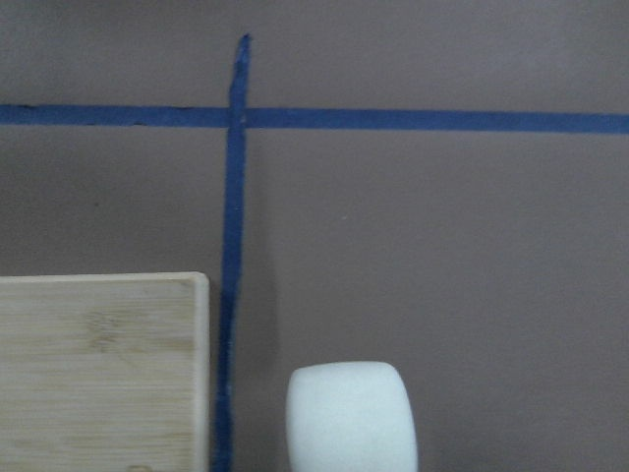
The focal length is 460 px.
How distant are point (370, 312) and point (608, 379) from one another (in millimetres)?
126

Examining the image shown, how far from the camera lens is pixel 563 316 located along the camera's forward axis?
0.231 metres

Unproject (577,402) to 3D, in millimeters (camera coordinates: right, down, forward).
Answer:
(132, 83, 230)

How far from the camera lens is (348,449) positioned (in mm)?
130

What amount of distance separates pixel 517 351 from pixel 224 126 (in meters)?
0.186

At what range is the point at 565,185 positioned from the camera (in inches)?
9.15

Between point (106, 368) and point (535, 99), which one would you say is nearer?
point (106, 368)

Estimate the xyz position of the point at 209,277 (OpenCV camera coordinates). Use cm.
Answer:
(-5.2, 1.9, 22.6)

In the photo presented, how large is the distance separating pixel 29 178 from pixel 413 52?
0.202 metres

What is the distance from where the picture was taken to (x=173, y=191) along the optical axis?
0.227m

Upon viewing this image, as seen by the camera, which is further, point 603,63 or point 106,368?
point 603,63

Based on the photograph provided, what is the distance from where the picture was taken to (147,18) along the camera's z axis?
0.749 ft

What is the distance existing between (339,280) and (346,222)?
0.096 feet

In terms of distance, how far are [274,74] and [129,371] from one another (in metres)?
0.159

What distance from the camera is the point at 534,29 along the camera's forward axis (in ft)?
0.769

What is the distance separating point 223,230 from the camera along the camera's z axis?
22.7 cm

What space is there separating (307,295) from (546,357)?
4.93 inches

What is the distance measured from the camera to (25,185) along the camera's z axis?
0.739 feet

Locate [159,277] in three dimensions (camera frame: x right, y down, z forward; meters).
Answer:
(-0.072, 0.018, 0.211)

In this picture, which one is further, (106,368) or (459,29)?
(459,29)

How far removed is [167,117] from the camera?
228 millimetres
